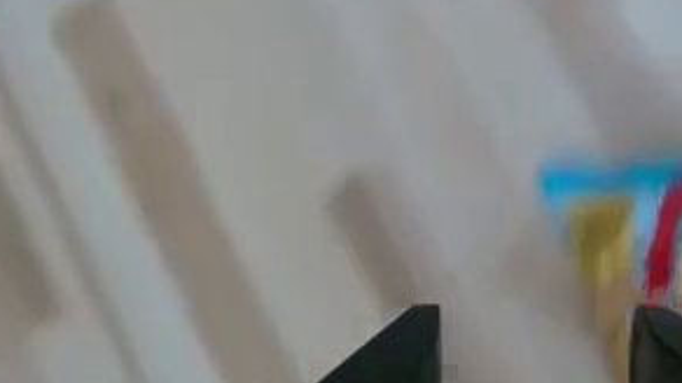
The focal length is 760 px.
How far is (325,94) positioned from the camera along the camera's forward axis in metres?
0.386

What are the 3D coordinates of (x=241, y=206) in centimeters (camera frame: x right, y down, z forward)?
(-4.8, 0.8, 39.6)

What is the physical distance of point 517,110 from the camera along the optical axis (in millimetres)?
356

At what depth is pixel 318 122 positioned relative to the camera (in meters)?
0.387

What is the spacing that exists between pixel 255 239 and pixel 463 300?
11.0cm

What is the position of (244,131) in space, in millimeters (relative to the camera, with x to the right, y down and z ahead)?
(-47, -30, 398)

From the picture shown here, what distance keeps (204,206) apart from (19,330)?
122mm

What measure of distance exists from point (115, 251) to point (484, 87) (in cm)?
20.9

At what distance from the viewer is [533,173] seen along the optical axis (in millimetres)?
352

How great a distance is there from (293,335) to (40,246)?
0.482ft

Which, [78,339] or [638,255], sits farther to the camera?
[78,339]

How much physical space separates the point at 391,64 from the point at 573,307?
0.486ft

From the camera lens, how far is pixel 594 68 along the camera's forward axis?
13.64 inches

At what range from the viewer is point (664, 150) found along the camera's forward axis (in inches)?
13.14

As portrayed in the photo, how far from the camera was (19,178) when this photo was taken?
43.4cm

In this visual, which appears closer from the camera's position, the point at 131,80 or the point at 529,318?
the point at 529,318

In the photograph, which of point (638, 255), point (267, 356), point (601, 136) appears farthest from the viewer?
point (267, 356)

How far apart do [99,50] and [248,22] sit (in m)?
0.084

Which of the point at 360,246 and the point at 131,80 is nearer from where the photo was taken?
the point at 360,246

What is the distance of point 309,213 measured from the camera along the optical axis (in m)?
0.385

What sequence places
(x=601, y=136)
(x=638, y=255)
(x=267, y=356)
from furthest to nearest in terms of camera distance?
1. (x=267, y=356)
2. (x=601, y=136)
3. (x=638, y=255)

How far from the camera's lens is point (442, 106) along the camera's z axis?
1.207 ft

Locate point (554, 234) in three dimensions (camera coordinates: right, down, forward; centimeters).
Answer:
(10.2, 2.0, 34.7)
